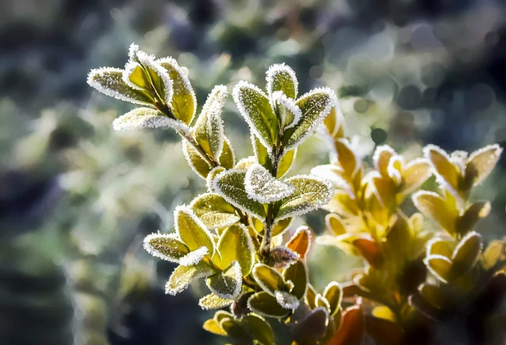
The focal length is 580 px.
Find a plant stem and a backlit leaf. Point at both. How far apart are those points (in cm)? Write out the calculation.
Plant stem: at (271, 206), depth ~ 13.6 cm
Backlit leaf: at (212, 122), depth ~ 14.1 cm
Difference in the image plane ~ 2.4 cm
Depth difference = 14.1 - 13.6 = 0.5 cm
Distance = sqrt(difference in the image plane**2 + depth difference**2) = sqrt(2.4**2 + 0.5**2) = 2.5 cm
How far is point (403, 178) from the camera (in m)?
0.182
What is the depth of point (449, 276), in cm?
16.8
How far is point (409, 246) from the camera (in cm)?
18.5
